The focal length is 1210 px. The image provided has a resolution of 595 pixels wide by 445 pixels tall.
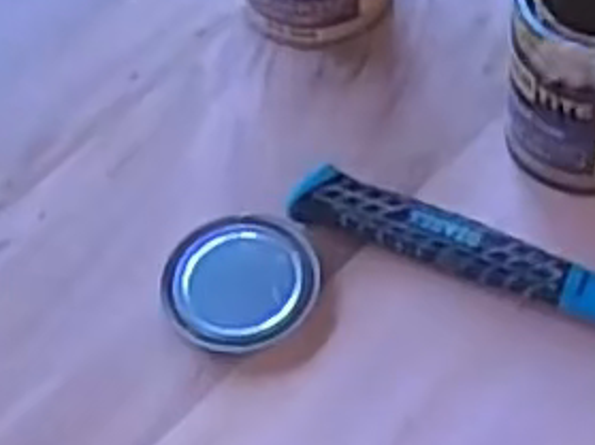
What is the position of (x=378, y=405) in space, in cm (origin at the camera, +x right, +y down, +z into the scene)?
(3.7, 8.4, 55.2)

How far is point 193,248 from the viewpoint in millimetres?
609

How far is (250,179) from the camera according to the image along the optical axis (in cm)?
63.5

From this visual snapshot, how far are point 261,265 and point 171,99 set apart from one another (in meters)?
0.130

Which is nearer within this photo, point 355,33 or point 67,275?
point 67,275

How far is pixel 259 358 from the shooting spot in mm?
576

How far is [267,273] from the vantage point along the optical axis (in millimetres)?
593

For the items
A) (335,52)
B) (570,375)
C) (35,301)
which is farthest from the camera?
(335,52)

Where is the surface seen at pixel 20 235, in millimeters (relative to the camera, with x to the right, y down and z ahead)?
(-139, 6, 630)

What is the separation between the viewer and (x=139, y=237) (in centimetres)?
62.2

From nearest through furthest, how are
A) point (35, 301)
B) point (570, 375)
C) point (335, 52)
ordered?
point (570, 375) → point (35, 301) → point (335, 52)

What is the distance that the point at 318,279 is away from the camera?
0.591 meters

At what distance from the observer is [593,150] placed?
22.67 inches

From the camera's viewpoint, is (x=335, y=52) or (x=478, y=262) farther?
(x=335, y=52)

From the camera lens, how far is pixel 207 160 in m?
0.647

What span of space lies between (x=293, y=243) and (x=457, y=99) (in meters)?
0.128

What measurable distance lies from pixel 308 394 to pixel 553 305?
0.400ft

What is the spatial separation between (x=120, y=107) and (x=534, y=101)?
0.767 feet

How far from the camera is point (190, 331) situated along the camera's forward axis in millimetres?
583

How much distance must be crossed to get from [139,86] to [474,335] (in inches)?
9.70

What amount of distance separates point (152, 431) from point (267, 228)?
11.6 centimetres

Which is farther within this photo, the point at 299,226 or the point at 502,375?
the point at 299,226

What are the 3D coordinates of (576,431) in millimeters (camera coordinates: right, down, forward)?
(125, 94, 532)
